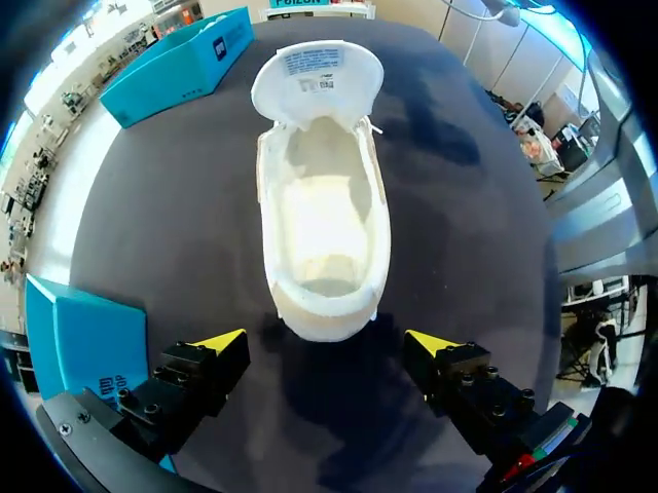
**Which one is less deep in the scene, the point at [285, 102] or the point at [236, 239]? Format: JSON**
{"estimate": "point at [285, 102]"}

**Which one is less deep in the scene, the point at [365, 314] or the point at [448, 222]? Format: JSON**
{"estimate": "point at [365, 314]"}

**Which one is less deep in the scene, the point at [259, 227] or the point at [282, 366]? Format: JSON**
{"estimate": "point at [282, 366]"}

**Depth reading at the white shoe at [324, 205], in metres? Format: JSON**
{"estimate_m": 0.219}

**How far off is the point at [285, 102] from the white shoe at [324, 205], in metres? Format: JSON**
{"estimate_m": 0.119}

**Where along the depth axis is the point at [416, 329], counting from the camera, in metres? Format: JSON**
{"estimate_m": 0.200}

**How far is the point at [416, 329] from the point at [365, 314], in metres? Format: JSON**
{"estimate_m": 0.133}

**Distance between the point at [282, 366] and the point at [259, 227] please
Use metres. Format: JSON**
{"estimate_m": 0.148}

